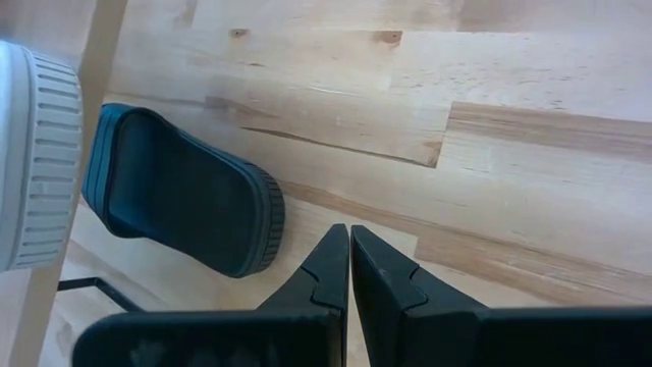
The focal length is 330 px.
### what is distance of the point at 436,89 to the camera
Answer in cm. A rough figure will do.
21

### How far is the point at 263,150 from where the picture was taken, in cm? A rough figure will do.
27

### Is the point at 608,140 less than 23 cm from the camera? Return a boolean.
True

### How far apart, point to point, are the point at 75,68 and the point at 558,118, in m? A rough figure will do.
0.24

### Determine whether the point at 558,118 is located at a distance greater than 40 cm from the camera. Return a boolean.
False

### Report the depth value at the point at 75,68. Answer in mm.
141

